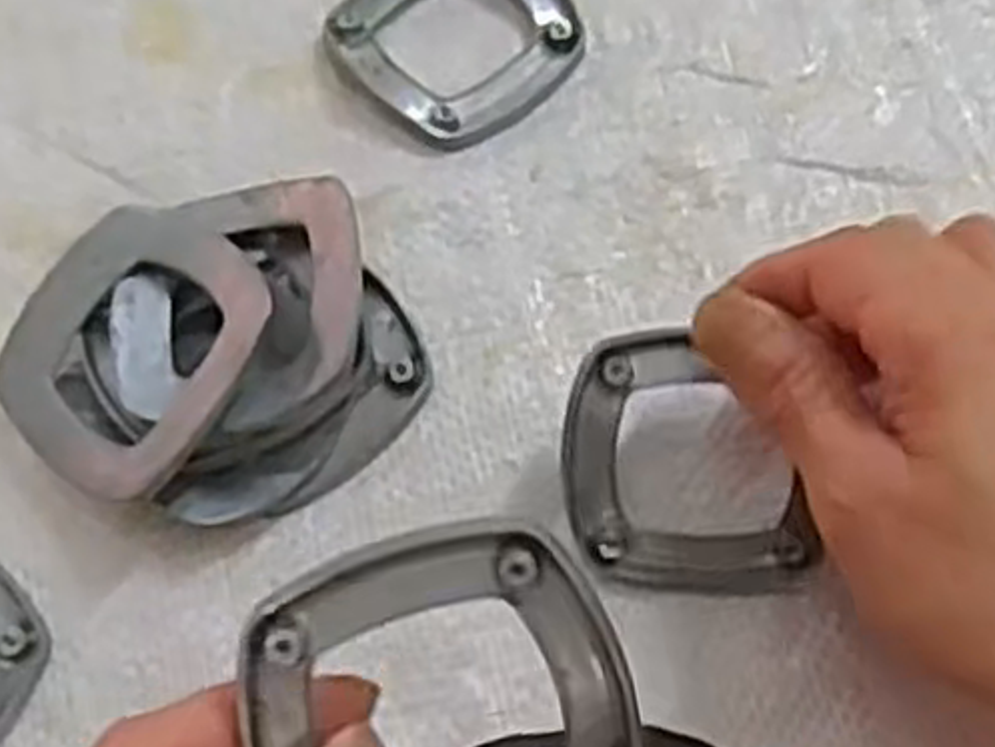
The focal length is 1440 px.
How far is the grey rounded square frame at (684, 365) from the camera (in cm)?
32.0
